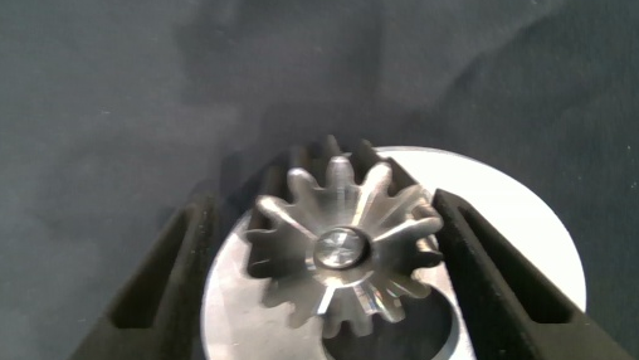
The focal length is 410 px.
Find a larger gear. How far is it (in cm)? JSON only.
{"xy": [336, 251], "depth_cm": 10.5}
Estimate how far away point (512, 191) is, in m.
0.126
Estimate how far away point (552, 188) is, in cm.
13.2
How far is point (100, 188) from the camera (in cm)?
14.2
